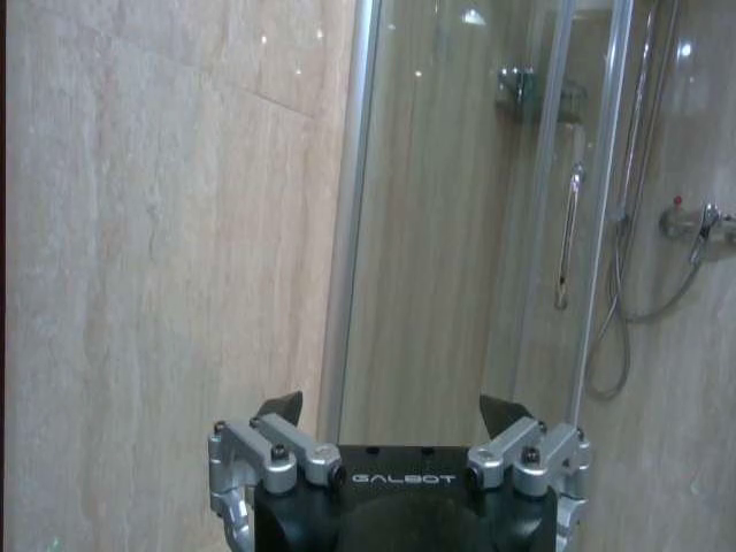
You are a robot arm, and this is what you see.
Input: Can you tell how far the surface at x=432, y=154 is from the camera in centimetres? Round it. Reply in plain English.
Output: Around 65 cm.
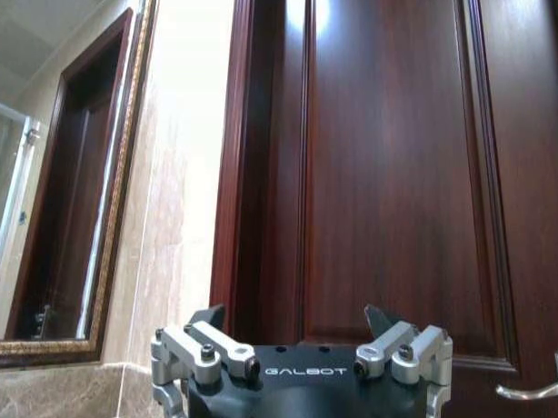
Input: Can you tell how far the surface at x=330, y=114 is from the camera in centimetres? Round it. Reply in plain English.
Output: Around 80 cm.
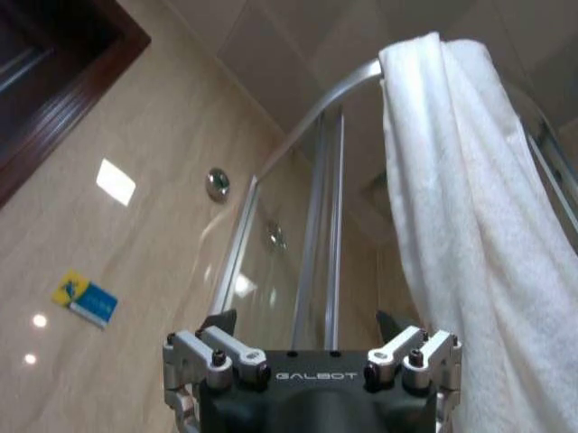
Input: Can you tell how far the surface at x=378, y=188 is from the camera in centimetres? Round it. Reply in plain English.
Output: Around 116 cm.
